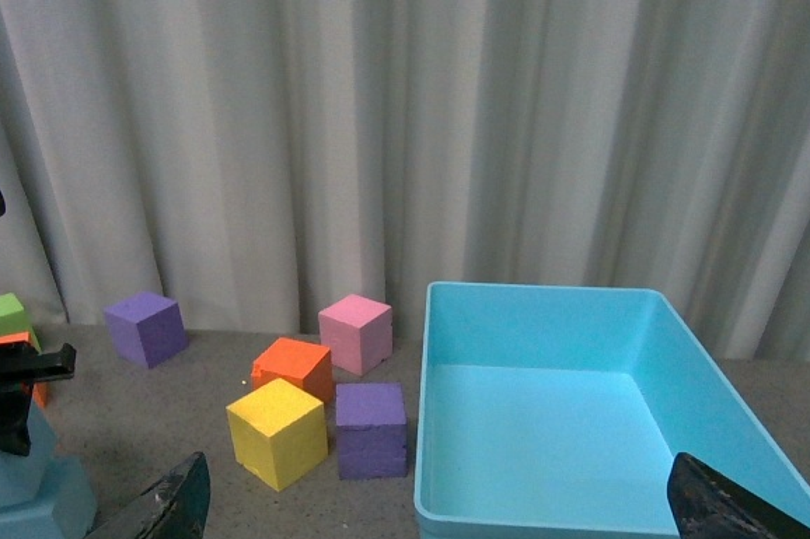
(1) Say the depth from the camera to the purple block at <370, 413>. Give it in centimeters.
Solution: 46.5 cm
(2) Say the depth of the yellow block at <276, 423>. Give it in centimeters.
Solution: 45.1 cm
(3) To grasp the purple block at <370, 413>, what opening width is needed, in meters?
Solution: 0.056 m
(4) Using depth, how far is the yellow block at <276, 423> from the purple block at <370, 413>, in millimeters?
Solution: 77 mm
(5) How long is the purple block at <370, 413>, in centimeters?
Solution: 8.1 cm
